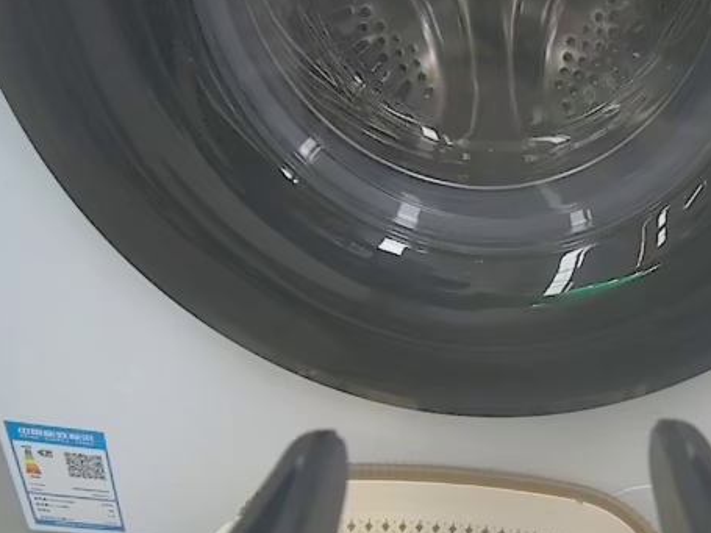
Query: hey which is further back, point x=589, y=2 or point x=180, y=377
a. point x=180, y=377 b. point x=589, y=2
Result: a. point x=180, y=377
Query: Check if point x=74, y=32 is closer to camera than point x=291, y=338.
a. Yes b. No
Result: a. Yes
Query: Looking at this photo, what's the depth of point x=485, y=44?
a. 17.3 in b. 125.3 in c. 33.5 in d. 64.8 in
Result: a. 17.3 in
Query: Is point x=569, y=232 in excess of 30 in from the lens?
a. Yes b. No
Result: b. No
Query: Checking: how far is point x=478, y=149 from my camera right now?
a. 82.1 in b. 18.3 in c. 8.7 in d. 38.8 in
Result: b. 18.3 in
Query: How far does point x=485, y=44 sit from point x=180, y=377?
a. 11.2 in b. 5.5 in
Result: a. 11.2 in
